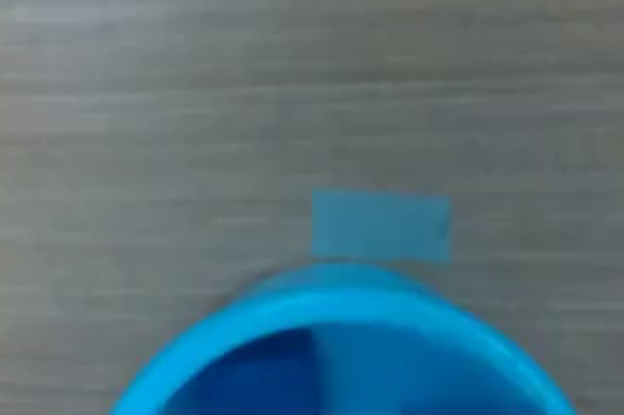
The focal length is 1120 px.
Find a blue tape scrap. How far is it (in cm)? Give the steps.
Location: (369, 224)
Endpoints: (313, 222), (451, 228)
Size in the image = sqrt((451 - 313)**2 + (228 - 222)**2) = 138 px
True size ~ 3.3 cm
Depth = focal length * true size / size in the image = 1120 * 3.3 / 138 = 26.8 cm
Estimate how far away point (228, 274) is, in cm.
27.6
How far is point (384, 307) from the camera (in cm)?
20.3
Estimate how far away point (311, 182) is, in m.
0.271
